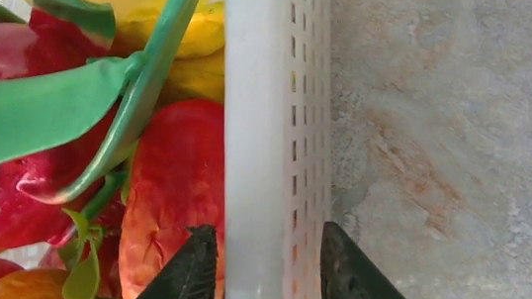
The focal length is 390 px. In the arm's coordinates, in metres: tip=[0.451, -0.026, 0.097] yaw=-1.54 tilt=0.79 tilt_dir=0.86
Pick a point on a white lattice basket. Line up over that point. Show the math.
White lattice basket: pixel (256, 62)
Spot straight below the gripper: (390, 191)
Error right in the picture ≈ 0.011 m (measured parallel to the ground, though from here the point appears left of the landing spot)
Error up in the picture ≈ 0.042 m
Picture right, in the arm's axes = (cos(yaw), sin(yaw)) = (cos(-1.54), sin(-1.54)) = (0.031, -1.000)
Picture up, in the arm's axes = (-sin(yaw), cos(yaw)) = (1.000, 0.031)
Move = error right × picture right + error up × picture up = 0.011 × (0.031, -1.000) + 0.042 × (1.000, 0.031) = (0.042, -0.010) m
Goal = tip + move = (0.451, -0.026) + (0.042, -0.010) = (0.493, -0.036) m
Length of the move = √(0.042² + (-0.010)²) = 0.043 m
Lined up already (within 0.02 m)? 0.043 ≥ 0.02, so no
